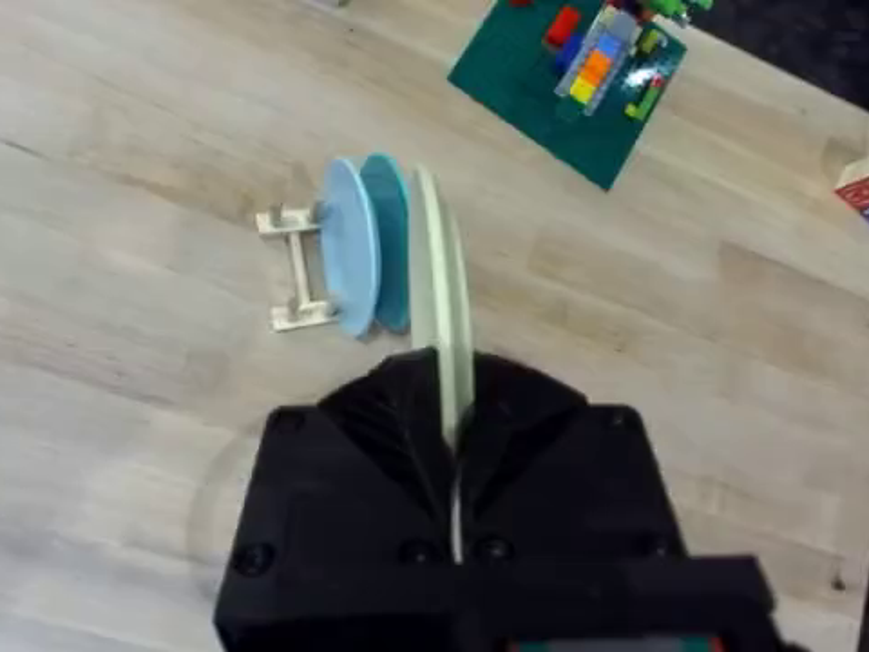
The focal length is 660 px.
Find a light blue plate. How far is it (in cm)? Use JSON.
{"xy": [350, 241], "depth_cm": 41.3}
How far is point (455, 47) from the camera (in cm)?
53.3
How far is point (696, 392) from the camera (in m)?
0.549
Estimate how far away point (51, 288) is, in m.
0.437
